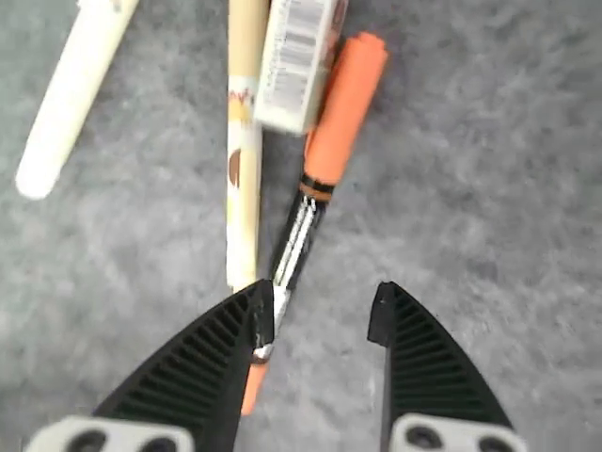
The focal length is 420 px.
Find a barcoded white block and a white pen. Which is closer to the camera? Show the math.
Barcoded white block: at (295, 61), depth: about 11.3 cm
White pen: at (75, 94), depth: about 13.5 cm
Comparison: 11.3 < 13.5
Answer: barcoded white block
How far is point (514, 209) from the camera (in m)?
0.14
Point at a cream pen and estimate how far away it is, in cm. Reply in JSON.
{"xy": [246, 141], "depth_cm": 13.4}
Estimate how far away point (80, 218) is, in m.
0.16
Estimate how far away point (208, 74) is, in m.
0.14
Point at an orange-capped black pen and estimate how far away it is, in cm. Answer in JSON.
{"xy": [324, 179], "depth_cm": 13.4}
